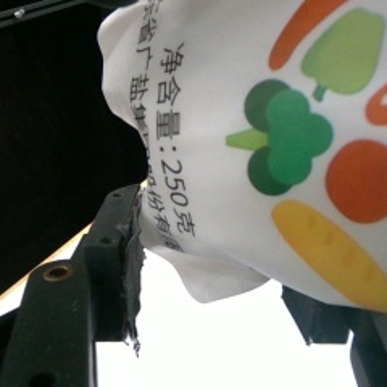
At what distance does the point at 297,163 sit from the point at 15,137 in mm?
1128

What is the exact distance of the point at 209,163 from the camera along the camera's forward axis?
0.218 ft

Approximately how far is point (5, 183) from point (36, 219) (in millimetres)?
150

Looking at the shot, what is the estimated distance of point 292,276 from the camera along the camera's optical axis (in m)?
0.066

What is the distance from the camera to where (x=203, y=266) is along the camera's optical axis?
0.288 feet

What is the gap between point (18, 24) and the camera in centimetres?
99.4

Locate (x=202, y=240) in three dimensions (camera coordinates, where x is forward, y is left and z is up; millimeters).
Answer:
(76, -2, -10)

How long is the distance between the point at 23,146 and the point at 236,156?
1.125 m

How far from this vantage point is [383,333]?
61 mm

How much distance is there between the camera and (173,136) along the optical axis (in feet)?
0.231

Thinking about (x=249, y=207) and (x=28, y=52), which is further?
(x=28, y=52)

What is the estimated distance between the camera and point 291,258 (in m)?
0.064

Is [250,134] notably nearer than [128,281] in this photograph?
Yes

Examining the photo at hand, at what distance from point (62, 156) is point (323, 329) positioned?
1171 millimetres

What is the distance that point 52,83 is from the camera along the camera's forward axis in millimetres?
1093

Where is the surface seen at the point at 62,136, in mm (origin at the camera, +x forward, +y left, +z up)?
(1136, 434, 189)

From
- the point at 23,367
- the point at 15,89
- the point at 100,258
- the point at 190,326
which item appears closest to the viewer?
the point at 23,367
